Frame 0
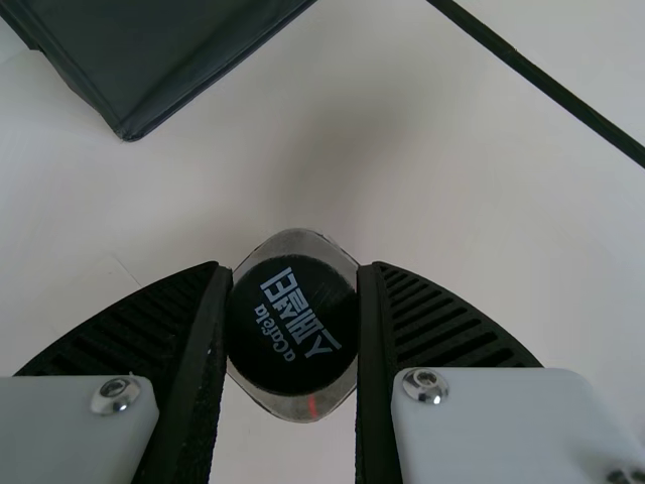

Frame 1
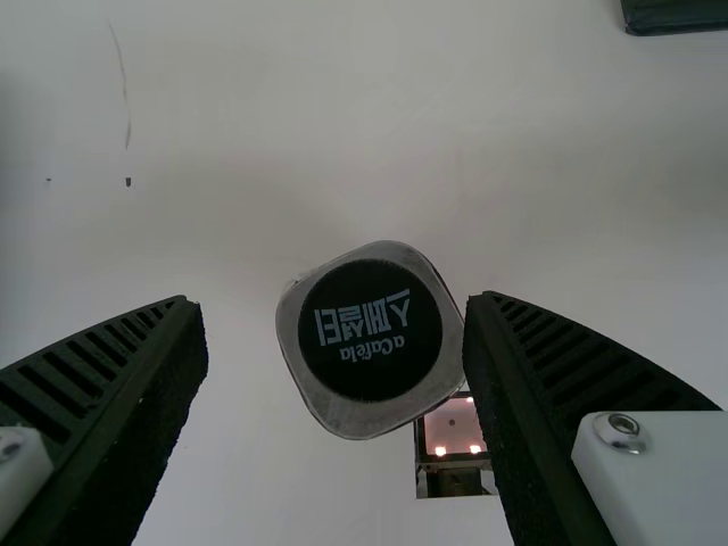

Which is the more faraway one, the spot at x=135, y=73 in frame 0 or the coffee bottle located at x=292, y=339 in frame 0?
The spot at x=135, y=73 in frame 0, it's more distant.

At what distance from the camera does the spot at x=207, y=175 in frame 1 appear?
30.7 cm, roughly.

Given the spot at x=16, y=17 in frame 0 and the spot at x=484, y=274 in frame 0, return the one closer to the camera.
The spot at x=16, y=17 in frame 0, by the look of it.

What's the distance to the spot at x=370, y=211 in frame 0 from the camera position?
29.6 cm or so.

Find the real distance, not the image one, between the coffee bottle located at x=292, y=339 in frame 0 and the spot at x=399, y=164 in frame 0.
I'd say 22.4 cm.

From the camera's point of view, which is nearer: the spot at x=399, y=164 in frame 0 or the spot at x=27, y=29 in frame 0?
The nearer one is the spot at x=27, y=29 in frame 0.

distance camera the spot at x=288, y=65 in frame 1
32.0 cm from the camera.

